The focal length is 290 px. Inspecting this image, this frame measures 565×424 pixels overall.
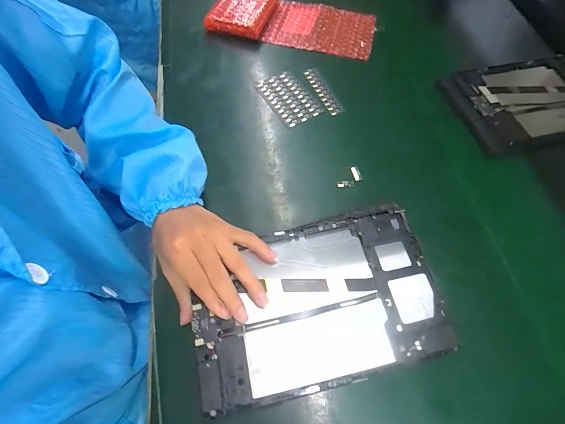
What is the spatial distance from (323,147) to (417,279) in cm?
20.8

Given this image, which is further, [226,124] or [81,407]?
[226,124]

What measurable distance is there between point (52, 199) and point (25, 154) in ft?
0.158

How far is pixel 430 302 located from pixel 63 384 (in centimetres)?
34.4

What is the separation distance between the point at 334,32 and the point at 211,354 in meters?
0.521

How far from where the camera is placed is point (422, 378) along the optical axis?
283 mm

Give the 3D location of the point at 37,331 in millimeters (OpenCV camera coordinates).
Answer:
(-189, 92, 225)

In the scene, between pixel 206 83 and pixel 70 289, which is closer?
pixel 70 289

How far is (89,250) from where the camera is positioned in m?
0.308

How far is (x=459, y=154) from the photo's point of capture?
393mm

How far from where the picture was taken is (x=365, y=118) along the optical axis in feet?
1.423

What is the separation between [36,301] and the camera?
223mm

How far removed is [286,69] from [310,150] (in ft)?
0.506

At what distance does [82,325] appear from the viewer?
26.5cm

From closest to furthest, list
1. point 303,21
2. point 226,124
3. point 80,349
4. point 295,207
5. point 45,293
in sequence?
point 45,293 → point 80,349 → point 295,207 → point 226,124 → point 303,21

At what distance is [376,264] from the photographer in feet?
0.992

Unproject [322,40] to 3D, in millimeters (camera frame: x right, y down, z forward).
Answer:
(67, -288, 493)

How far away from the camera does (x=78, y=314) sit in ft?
0.846

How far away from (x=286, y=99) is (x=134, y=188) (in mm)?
253

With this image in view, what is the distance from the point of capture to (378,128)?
420 millimetres

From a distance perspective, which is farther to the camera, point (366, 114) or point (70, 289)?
point (366, 114)

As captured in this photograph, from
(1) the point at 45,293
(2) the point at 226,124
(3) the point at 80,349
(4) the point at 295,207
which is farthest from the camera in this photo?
(2) the point at 226,124

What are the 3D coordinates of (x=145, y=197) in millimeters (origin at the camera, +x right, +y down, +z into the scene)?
(-143, -15, 304)
